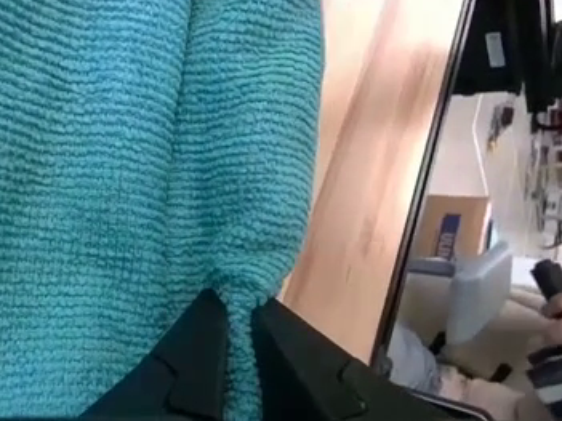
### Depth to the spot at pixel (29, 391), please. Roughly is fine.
9 cm.

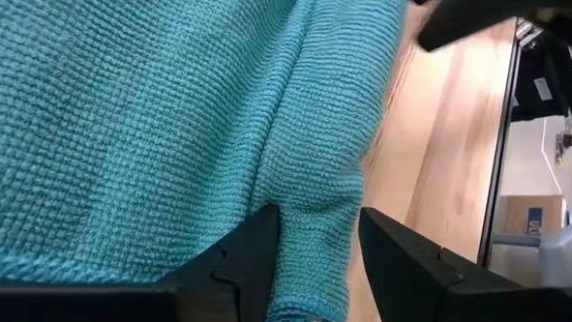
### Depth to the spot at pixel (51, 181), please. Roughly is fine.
8 cm.

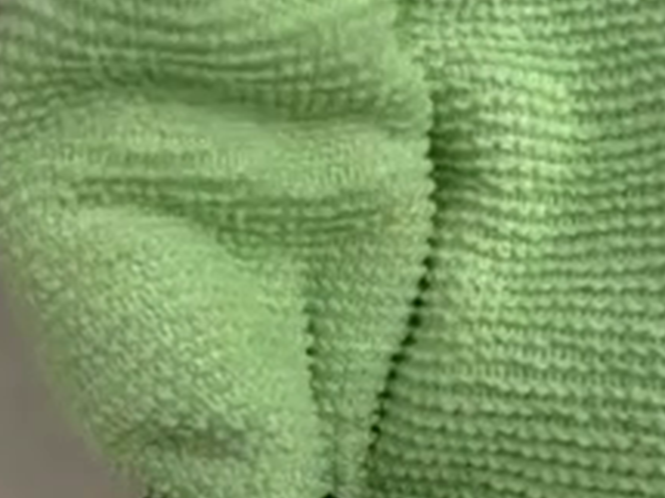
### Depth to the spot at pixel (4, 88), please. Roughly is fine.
10 cm.

